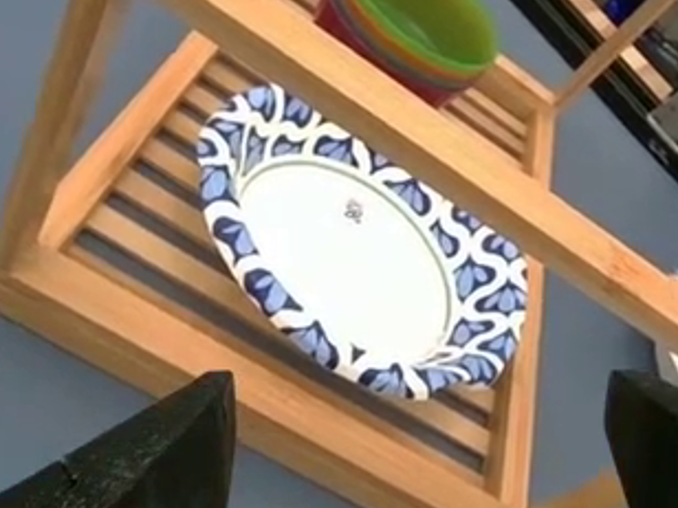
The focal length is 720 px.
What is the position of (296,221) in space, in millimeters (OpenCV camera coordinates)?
(-20, -16, 347)

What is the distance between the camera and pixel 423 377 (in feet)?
0.966

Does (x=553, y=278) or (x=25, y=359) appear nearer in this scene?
(x=25, y=359)

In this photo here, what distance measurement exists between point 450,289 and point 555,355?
11.3cm

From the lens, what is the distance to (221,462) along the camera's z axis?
0.097m

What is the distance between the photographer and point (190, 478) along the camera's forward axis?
0.275 ft

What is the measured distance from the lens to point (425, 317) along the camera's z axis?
1.154 feet

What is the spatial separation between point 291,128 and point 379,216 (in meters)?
0.063

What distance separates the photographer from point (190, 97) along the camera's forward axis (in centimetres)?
38.2

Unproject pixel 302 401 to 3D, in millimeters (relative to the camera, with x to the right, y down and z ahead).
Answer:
(-14, 59, 282)

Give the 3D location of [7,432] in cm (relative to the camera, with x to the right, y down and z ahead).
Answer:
(-11.4, 6.2, 24.6)

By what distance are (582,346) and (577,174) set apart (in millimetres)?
191

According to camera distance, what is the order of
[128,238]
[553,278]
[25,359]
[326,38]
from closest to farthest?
[326,38], [25,359], [128,238], [553,278]

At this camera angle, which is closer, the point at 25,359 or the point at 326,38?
the point at 326,38

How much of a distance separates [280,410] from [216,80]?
207 millimetres

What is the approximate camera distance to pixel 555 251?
18.8 centimetres

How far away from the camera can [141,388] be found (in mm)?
274

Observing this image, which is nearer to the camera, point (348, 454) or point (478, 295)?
point (348, 454)

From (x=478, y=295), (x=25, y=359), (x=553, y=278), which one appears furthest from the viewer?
(x=553, y=278)

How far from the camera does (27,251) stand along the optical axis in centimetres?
25.5

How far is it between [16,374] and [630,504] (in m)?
0.226

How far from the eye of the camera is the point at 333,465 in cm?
28.3

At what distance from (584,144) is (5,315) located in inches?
20.36
